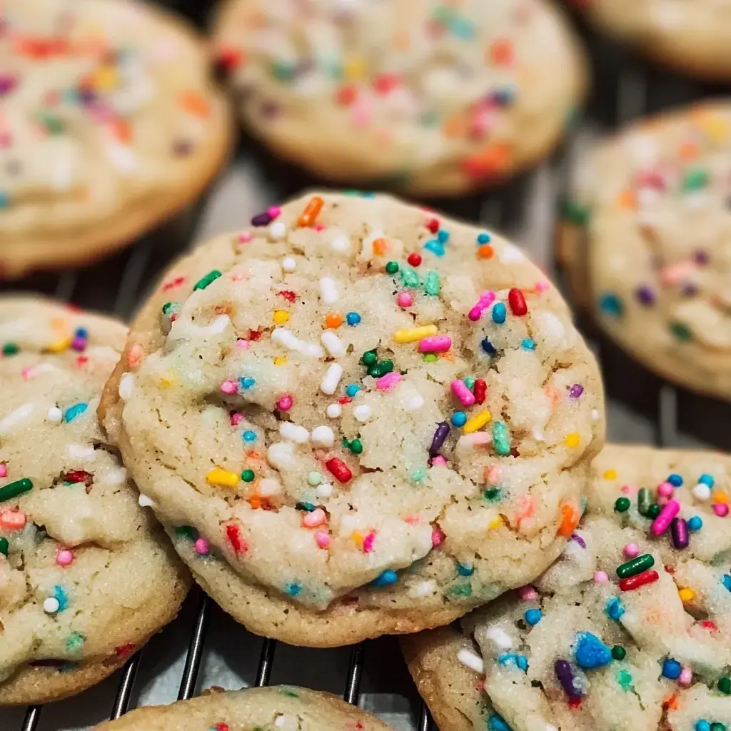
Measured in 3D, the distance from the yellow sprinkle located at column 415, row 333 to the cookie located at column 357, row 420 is 1.5 cm.
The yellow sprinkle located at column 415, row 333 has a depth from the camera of 17.5 cm.
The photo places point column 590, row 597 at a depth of 17.5 cm.
